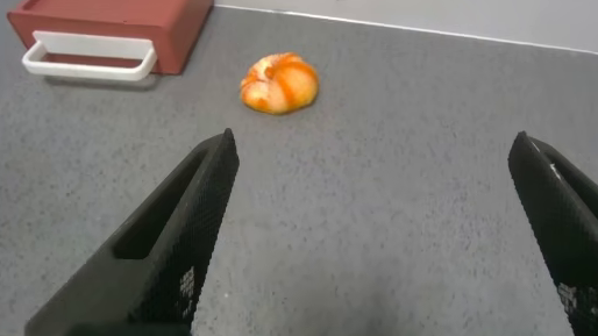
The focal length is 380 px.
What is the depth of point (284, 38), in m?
0.626
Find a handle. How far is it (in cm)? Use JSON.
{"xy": [133, 48], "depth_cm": 49.6}
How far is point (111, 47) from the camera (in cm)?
49.5
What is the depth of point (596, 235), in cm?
8.0
